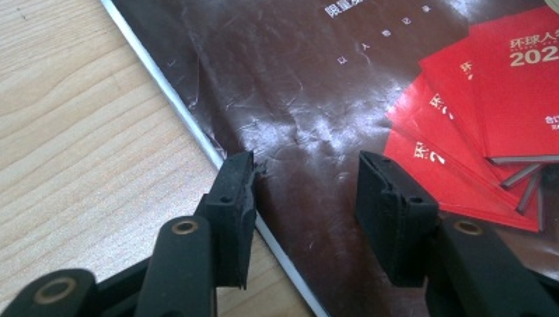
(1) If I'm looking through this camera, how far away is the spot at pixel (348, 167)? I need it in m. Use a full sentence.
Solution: The camera sees the spot at pixel (348, 167) at a depth of 0.109 m.
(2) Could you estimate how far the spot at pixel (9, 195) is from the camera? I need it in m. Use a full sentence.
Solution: Measured from the camera, the spot at pixel (9, 195) is 0.116 m away.
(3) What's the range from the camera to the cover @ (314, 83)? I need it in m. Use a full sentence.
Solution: The cover @ (314, 83) lies at roughly 0.124 m from the camera.
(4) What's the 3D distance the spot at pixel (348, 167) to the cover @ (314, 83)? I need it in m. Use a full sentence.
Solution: The spot at pixel (348, 167) and the cover @ (314, 83) sit about 0.039 m from each other.
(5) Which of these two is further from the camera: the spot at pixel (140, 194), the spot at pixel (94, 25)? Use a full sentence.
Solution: Comparing how far the spot at pixel (140, 194) and the spot at pixel (94, 25) are from the camera, the farther is the spot at pixel (94, 25).
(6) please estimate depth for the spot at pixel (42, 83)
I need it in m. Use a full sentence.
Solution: The depth at the spot at pixel (42, 83) is 0.131 m.
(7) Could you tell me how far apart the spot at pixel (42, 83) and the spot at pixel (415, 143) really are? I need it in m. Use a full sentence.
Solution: The Euclidean distance from the spot at pixel (42, 83) to the spot at pixel (415, 143) measures 0.158 m.
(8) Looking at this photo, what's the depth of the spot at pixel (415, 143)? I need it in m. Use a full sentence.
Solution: From where the picture was taken, the spot at pixel (415, 143) is about 0.114 m away.
